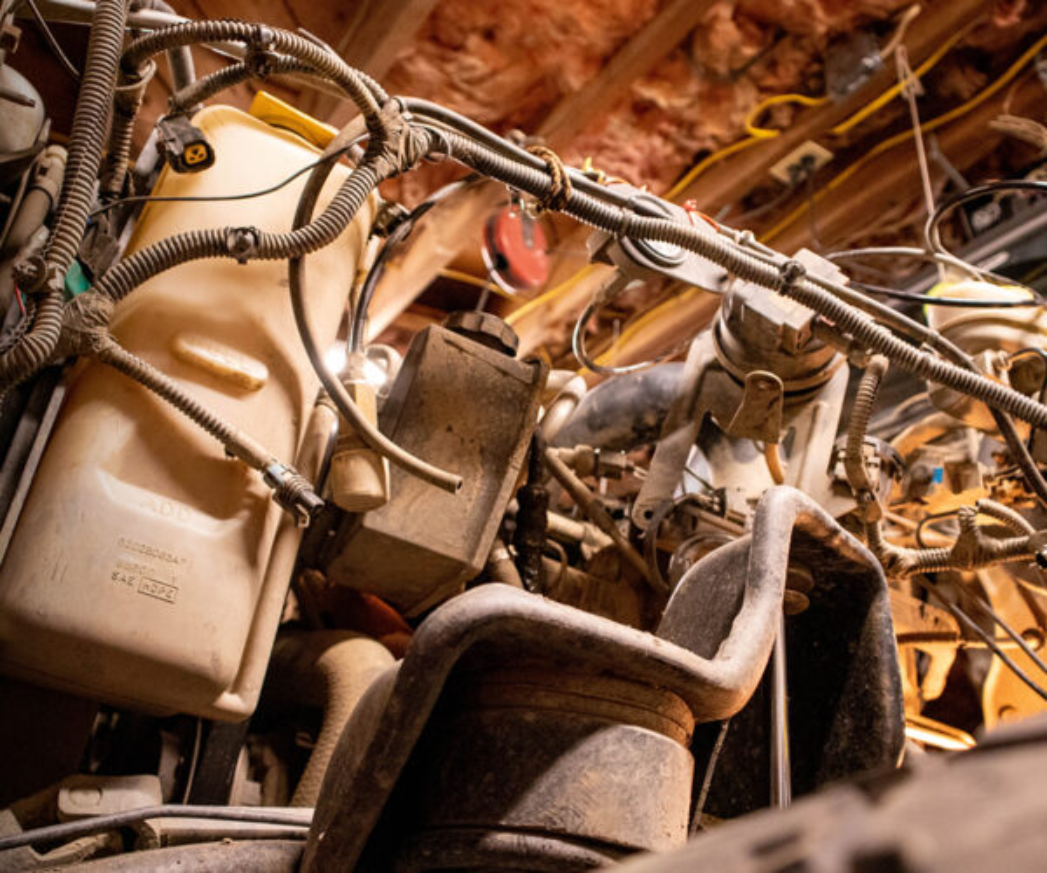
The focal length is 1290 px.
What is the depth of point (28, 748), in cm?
98.4
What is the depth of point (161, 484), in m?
0.973
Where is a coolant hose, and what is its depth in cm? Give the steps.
Location: (320, 358)
Edges: (313, 170), (403, 470)
Apparent size = √((403 - 313)² + (470 - 170)²) = 313 px
True size ≈ 25.1 cm
Depth = focal length · true size / apparent size = 1290 · 25.1 / 313 = 103.4 cm
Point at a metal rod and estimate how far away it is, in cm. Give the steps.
Location: (780, 725)
Edges: (780, 805), (782, 613)
Apparent size = √((782 - 780)² + (805 - 613)²) = 192 px
True size ≈ 12.8 cm
Depth = focal length · true size / apparent size = 1290 · 12.8 / 192 = 86.0 cm
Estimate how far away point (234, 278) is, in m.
1.050
